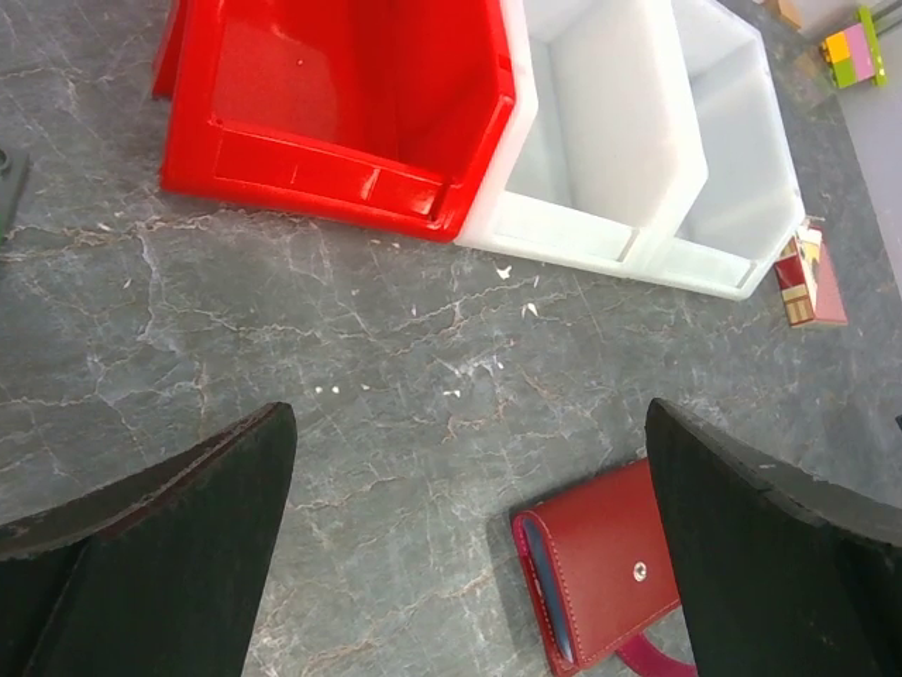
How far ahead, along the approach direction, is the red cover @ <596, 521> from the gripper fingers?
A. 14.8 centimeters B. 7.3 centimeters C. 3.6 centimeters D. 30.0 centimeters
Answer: C.
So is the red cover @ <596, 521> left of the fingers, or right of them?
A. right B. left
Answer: A.
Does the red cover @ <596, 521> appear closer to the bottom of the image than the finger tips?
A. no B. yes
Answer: B.
